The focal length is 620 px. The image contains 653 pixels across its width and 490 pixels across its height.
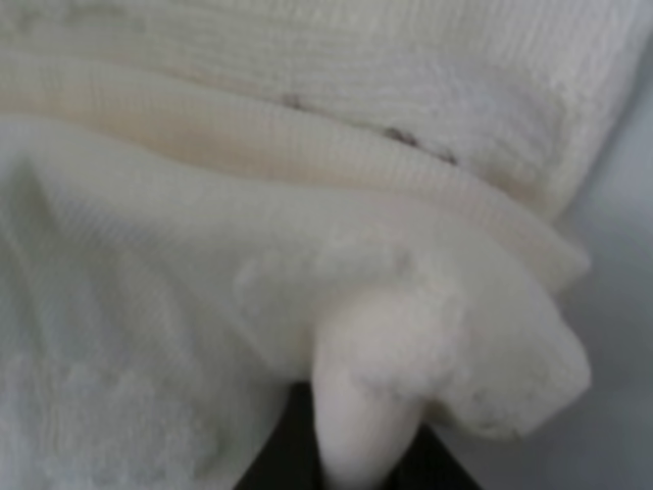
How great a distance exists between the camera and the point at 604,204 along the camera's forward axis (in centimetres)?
9.1

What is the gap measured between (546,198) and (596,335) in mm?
26

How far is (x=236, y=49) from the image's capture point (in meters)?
0.093

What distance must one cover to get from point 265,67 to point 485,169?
0.035m

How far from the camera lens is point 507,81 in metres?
0.087

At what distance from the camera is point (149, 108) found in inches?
3.71

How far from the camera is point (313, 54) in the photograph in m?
0.090

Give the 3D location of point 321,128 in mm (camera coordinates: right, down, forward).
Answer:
(-1, -17, 90)

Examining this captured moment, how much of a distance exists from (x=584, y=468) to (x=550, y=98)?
67mm

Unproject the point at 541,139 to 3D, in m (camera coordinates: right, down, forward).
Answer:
(0.030, -0.015, 0.088)

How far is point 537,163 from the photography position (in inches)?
3.49

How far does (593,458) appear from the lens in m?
0.111

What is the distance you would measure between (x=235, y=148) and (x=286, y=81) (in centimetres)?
1.2

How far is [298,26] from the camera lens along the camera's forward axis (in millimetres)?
91

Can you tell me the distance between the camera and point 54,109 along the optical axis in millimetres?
97

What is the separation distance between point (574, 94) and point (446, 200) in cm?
2.2

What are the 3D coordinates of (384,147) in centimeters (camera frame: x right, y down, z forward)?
(0.8, -1.4, 8.9)

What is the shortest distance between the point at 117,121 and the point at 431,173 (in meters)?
0.048
